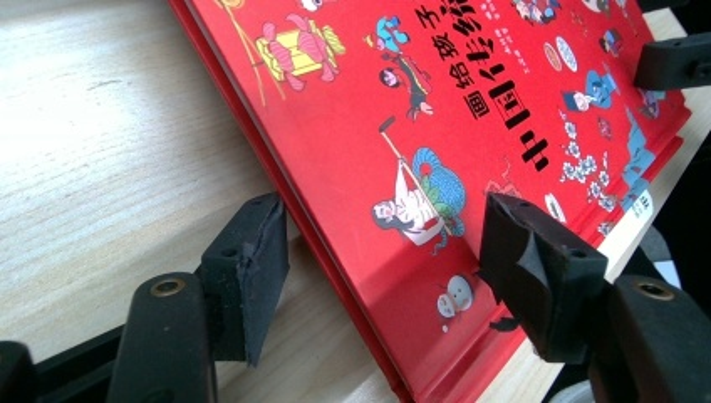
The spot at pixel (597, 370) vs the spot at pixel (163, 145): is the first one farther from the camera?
no
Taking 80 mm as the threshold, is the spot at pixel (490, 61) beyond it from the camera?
yes
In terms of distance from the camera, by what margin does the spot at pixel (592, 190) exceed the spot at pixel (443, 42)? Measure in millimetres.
33 mm
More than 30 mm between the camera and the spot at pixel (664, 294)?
yes
